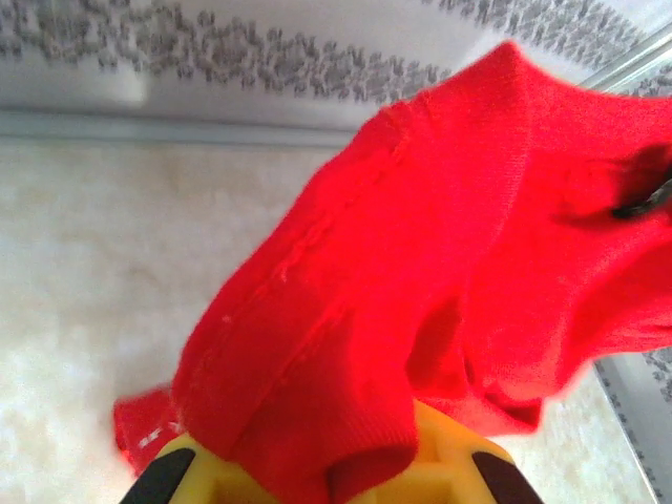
Query: Find the distance between the surface at (51,302) and the camera.
Result: around 270 mm
Query: Is it the surface at (127,250) or the surface at (318,67) that's farther from the camera?
Result: the surface at (318,67)
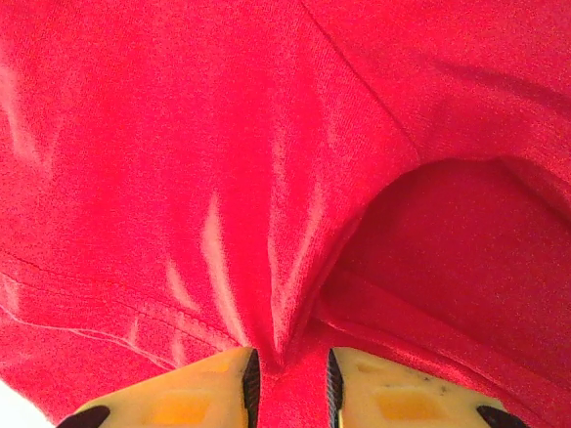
Query: Find the distance between the surface at (123,146) and the camera.
Result: around 122 mm
Query: Is it the surface at (530,285) or the surface at (29,19) that's farther from the camera?
Result: the surface at (29,19)
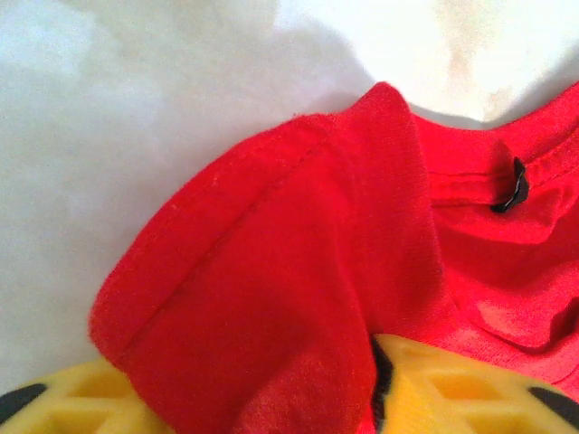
Query: Find the distance between the surface at (177,121) and the camera.
Result: around 80 mm
Query: Is it the surface at (233,348) or the surface at (471,318) that's farther from the camera?
Result: the surface at (471,318)
